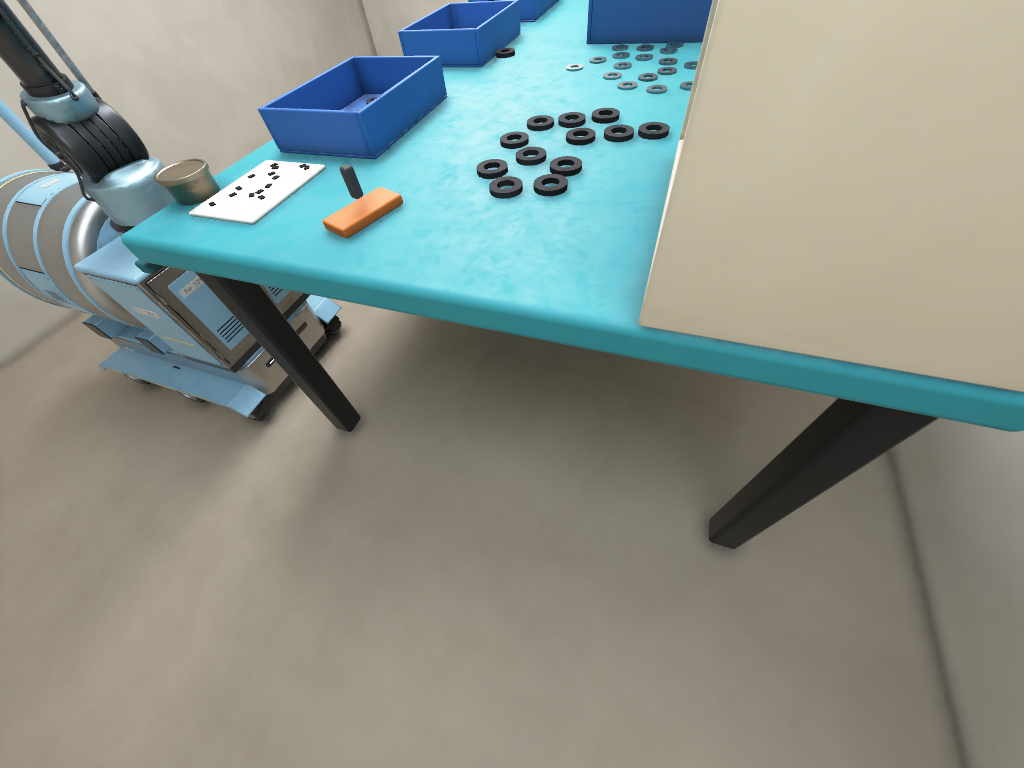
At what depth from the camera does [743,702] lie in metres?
0.811

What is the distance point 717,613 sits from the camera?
0.909 meters

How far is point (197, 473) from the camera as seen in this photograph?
1260mm

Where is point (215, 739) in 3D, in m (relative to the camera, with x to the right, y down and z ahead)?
(-0.663, 0.795, 0.849)

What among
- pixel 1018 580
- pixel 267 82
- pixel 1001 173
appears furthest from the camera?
pixel 267 82

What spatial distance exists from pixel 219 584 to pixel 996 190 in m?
1.539

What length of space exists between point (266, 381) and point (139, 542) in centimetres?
57.9

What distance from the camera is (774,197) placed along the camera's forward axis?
0.993 ft

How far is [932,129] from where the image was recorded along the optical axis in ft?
0.800

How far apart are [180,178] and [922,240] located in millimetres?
1055

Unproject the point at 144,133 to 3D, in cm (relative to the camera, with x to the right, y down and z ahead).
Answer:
(-187.7, -127.9, 194.0)

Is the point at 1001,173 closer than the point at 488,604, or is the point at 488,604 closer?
the point at 1001,173

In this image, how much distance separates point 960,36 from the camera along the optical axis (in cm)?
21.2

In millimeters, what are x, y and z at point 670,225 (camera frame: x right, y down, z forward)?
(145, -145, 347)

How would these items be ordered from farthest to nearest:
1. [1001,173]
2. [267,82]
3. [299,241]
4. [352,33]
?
[352,33], [267,82], [299,241], [1001,173]

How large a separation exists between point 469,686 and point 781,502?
781 millimetres

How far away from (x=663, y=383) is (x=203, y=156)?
2811mm

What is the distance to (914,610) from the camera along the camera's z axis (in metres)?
0.880

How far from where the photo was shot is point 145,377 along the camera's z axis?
1.327 m

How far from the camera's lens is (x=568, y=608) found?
3.088 feet

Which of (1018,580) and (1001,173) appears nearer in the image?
(1001,173)

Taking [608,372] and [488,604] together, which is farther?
[608,372]

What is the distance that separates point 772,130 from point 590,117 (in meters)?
0.698
